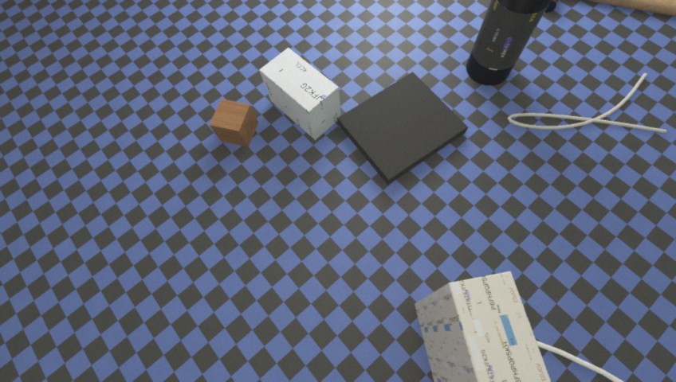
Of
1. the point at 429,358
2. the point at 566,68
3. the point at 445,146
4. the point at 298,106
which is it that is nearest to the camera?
the point at 429,358

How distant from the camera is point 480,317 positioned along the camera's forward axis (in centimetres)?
28.9

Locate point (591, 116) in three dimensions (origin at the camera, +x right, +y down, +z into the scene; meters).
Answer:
(0.423, -0.124, 0.588)

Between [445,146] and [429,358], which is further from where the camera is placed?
[445,146]

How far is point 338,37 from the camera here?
68.8cm

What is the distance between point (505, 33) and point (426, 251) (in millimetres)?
342

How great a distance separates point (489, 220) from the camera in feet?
1.74

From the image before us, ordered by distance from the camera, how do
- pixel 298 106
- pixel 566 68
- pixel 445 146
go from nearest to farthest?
pixel 298 106, pixel 445 146, pixel 566 68

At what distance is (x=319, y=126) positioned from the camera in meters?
0.58

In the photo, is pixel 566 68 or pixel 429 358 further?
pixel 566 68

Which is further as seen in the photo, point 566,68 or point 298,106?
point 566,68

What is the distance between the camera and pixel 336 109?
0.58m

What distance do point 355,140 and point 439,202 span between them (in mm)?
165

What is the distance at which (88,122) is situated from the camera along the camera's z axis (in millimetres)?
645

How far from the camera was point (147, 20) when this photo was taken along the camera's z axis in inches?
29.01

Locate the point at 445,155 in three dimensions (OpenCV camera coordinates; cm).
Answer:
(17.5, -5.8, 57.7)

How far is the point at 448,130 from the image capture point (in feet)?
1.87

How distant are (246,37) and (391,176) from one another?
41.7cm

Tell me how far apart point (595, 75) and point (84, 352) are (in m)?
0.92

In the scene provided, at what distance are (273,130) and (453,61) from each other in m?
0.35

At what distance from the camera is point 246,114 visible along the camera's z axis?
571 millimetres

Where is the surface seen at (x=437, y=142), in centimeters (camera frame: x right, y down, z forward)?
(15.9, -7.8, 56.4)

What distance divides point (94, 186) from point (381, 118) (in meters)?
0.49
